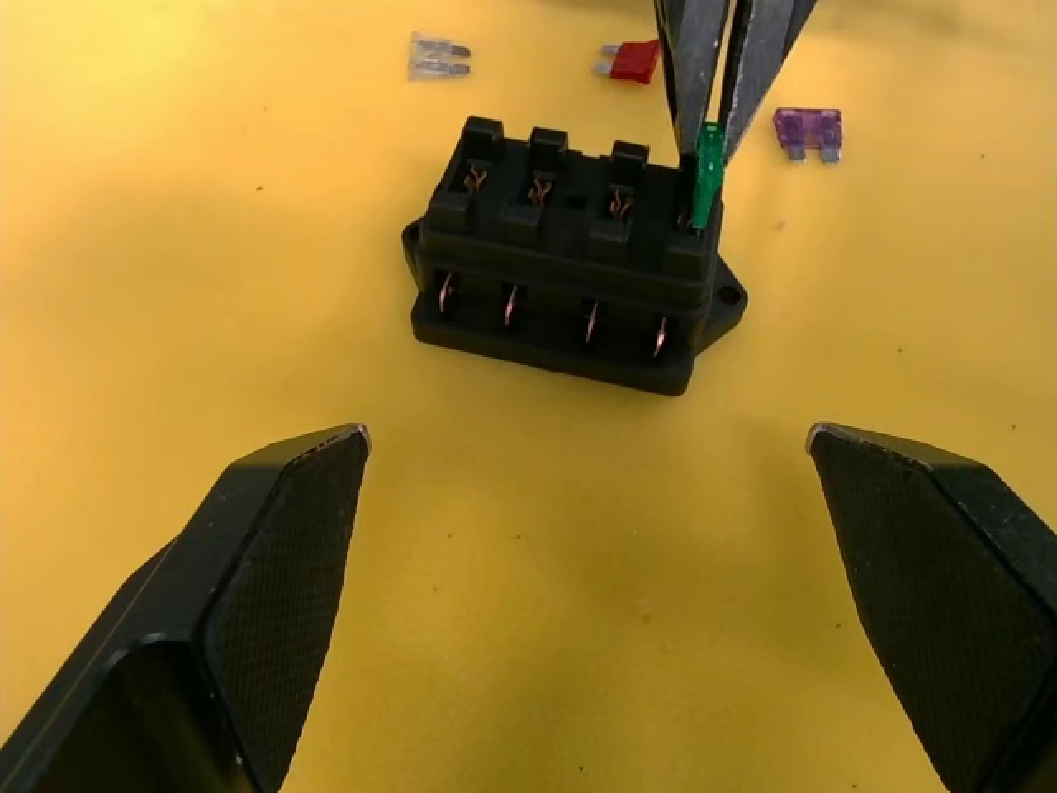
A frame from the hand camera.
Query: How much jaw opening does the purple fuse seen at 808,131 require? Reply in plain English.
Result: A gripper closing on the purple fuse seen at 808,131 needs an opening of about 2.0 cm.
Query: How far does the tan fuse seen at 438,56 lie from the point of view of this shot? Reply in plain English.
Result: Looking through the camera, the tan fuse seen at 438,56 is about 21.2 cm away.
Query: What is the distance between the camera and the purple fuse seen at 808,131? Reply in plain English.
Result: From the viewpoint of this photo, the purple fuse seen at 808,131 is 19.3 cm away.
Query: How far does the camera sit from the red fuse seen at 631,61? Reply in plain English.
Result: Measured from the camera, the red fuse seen at 631,61 is 20.8 cm away.
